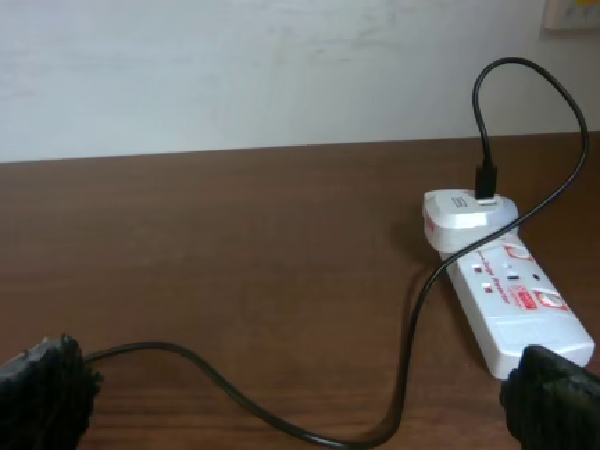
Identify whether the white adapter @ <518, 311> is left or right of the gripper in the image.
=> right
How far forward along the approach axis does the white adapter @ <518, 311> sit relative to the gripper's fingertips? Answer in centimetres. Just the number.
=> 17.1
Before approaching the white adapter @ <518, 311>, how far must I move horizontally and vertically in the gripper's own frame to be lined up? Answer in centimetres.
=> right: 14.3, then down: 12.2
